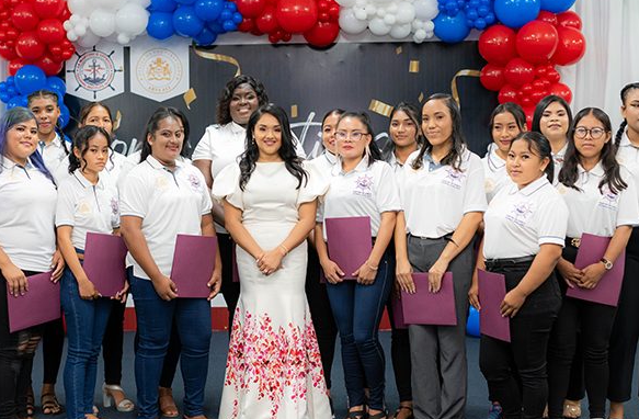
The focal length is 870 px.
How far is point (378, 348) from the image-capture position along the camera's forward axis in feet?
12.5

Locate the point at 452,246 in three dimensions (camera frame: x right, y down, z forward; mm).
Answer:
(548, 152, 3604)

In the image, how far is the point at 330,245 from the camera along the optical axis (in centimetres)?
379

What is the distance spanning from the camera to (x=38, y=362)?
5235mm

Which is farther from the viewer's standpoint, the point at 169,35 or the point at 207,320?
the point at 169,35

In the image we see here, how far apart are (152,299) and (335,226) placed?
0.85m

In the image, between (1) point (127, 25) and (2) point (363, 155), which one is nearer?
(2) point (363, 155)

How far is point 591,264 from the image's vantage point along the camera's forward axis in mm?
3541

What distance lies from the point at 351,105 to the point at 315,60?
16.0 inches

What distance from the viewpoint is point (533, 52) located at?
5521 millimetres

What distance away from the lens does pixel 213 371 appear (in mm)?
5064

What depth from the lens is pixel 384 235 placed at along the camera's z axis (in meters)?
3.68

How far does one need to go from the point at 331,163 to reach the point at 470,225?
74 centimetres

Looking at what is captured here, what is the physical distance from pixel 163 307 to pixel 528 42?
3.05 meters

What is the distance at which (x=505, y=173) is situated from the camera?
4.04 meters

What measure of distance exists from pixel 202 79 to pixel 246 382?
287 cm

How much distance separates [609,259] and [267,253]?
1.41 meters

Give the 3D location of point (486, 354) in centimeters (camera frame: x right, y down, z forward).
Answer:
(67, 59, 353)

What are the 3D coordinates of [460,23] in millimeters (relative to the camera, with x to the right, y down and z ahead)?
(935, -1229, 5752)

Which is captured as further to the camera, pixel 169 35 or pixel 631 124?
pixel 169 35

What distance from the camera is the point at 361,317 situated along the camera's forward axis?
12.3 feet
